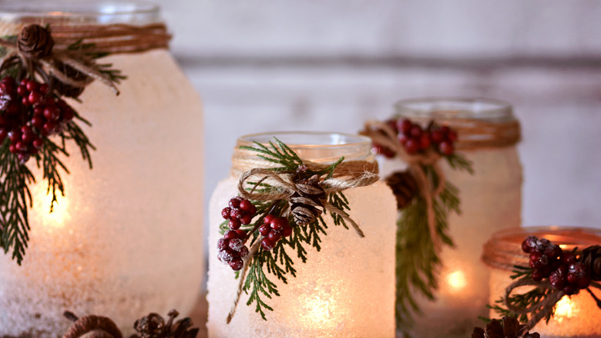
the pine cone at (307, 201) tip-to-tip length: 2.5 centimetres
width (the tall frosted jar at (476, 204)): 8.7 centimetres
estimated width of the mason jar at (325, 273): 9.6 centimetres
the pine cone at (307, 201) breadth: 1.6 centimetres
